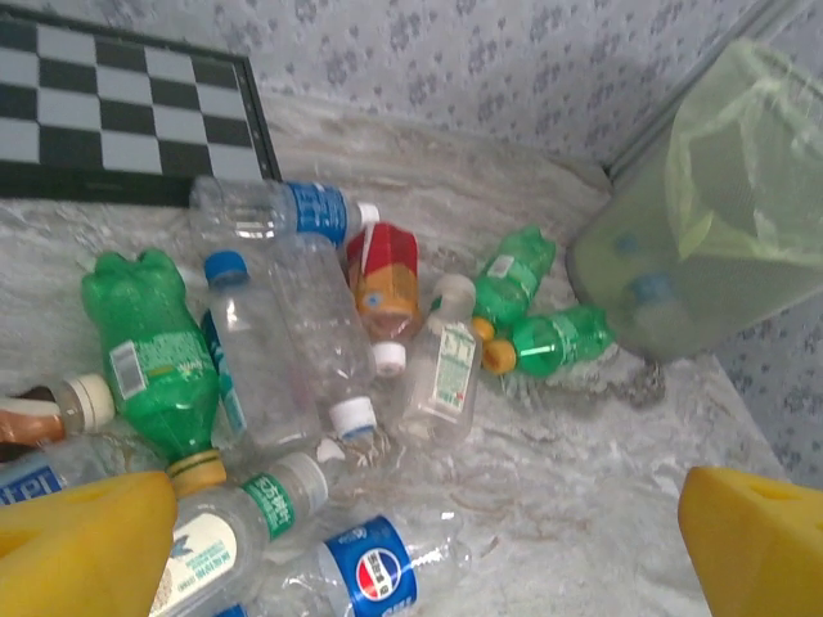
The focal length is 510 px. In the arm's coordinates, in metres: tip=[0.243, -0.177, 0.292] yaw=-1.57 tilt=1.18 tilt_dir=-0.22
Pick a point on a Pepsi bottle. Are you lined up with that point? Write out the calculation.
Pepsi bottle: pixel (373, 566)
Going straight down, the gripper lands: below the image
Error right in the image ≈ 0.078 m
Error up in the image ≈ 0.036 m
Image right, in the arm's axes = (cos(yaw), sin(yaw)) = (cos(-1.57), sin(-1.57)) = (0.001, -1.000)
Image up, in the arm's axes = (-sin(yaw), cos(yaw)) = (1.000, 0.001)
Move = error right · image right + error up · image up = 0.078 · (0.001, -1.000) + 0.036 · (1.000, 0.001) = (0.036, -0.078) m
Goal = tip + move = (0.243, -0.177) + (0.036, -0.078) = (0.279, -0.255) m
Length of the move = √(0.036² + (-0.078)²) = 0.086 m
Lined up (within 0.02 m)? 0.086 ≥ 0.02, so no
